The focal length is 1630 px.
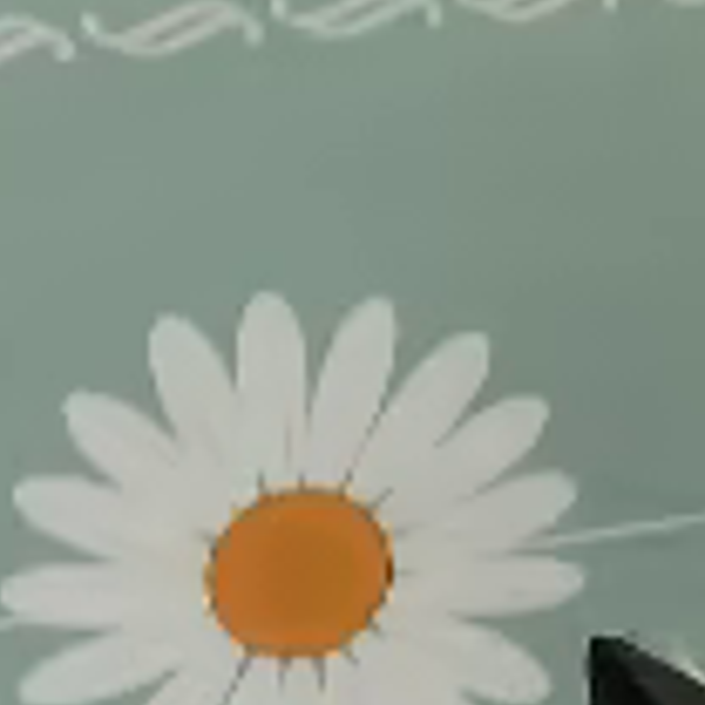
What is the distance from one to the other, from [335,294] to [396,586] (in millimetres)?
63

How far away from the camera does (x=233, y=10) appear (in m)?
0.304

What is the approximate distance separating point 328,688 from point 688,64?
0.146 m

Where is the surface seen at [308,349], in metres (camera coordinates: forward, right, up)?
(0.321, -0.009, 0.001)

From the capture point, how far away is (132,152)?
305 mm

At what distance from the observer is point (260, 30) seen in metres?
0.306

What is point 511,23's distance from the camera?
0.318 metres

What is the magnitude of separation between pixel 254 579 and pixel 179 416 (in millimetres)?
38

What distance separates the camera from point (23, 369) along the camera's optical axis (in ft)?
1.011

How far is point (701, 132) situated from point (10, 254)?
0.456ft

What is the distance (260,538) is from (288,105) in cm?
8.6

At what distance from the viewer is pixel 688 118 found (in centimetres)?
33.1

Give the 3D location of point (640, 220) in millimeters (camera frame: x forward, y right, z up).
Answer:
(333, 58, 27)

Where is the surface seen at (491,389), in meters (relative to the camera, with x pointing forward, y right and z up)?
(0.333, 0.028, -0.008)

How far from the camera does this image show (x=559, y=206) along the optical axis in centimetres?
32.8

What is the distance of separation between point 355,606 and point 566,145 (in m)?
0.103

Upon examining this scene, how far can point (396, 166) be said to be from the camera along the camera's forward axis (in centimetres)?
31.8

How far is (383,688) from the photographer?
1.121 feet
